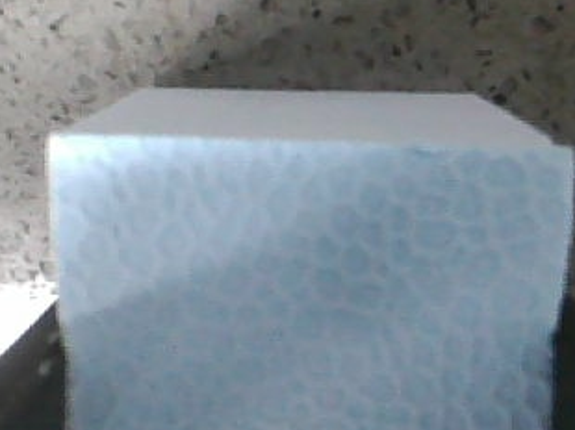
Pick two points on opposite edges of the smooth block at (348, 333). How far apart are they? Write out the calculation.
True size ≈ 5.5 cm
Edges: (63, 333), (551, 333)
Size in pixels = 551 − 63 = 488 px
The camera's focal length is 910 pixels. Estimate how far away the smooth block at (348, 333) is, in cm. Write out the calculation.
Distance = focal length × true size ÷ size in pixels = 910 × 5.5 ÷ 488 = 10.3 cm
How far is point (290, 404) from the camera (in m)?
0.103
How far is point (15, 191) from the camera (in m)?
0.168
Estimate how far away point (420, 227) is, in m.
0.101
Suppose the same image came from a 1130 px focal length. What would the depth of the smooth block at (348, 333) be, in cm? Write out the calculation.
Distance = focal length × true size ÷ size in pixels = 1130 × 5.5 ÷ 488 = 12.7 cm
